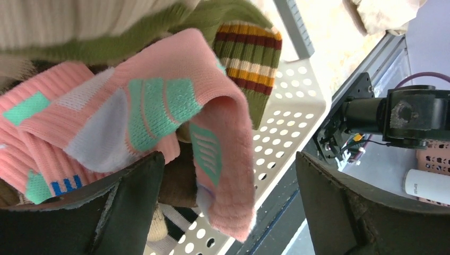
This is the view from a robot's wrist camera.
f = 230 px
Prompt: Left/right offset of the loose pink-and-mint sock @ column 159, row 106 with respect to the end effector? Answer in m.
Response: From here, 0.032 m to the left.

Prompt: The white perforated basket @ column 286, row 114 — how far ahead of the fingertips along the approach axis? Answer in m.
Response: Something like 0.107 m.

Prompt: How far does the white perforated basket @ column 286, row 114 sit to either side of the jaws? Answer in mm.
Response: 69 mm to the right.

